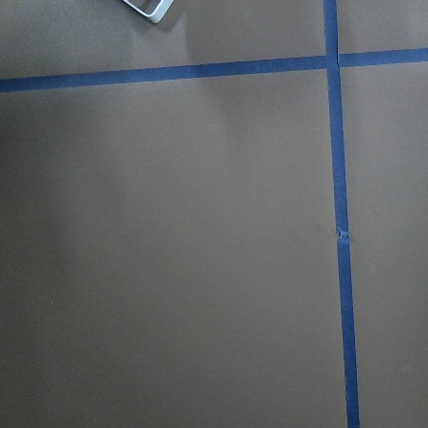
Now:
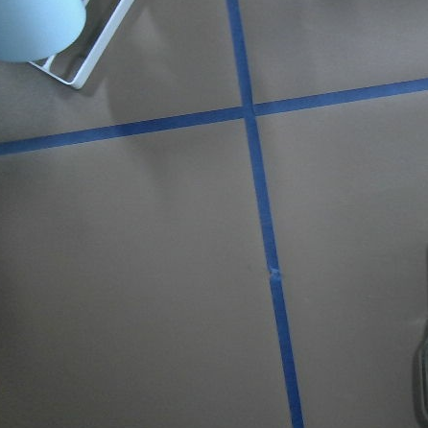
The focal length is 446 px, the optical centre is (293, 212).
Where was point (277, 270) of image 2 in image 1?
[346, 233]
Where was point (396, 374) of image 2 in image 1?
out of view
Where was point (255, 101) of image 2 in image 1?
[341, 51]
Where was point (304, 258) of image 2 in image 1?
[376, 223]
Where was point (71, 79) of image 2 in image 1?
[150, 11]
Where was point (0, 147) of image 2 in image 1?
[72, 78]
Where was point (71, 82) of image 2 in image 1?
[150, 14]
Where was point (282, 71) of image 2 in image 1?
[373, 20]
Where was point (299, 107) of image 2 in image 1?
[388, 61]
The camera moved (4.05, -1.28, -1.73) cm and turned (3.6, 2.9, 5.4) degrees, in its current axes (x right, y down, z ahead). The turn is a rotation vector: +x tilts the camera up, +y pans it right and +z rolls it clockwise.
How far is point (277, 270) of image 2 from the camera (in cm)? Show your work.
In image 1: (346, 233)
Lens distortion: small
Without the rotation = (346, 233) rotated by (-3.6, -2.9, -5.4) degrees = (326, 257)
Disparity in x = 326 - 277 = 49 px
Pixels from centre = 326 - 293 = 33 px
Depth = (focal length · move right - pixels from centre · move ahead) / disparity = (446 · 4.05 - 33 · (-1.73)) / 49 = (1806.3 - (-57.09)) / 49 = 1863.39 / 49 = 38.0 cm
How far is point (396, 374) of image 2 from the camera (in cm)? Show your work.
In image 1: out of view, so can't triangulate
Depth by eye ≈ 37.9 cm
